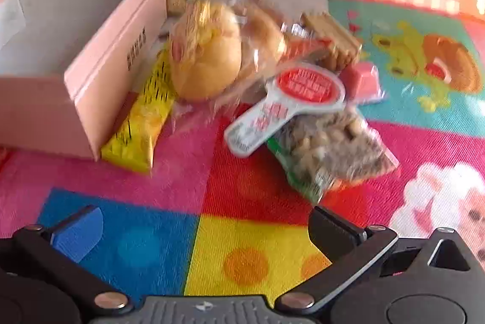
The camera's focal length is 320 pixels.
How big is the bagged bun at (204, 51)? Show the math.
Physical size ≈ 6.9 cm
Opposite edges: (204, 0), (204, 100)
Size in the image = 100 - 0 = 100 px
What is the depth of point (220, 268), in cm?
15.5
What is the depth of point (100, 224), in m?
0.124
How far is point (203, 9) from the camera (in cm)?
19.9
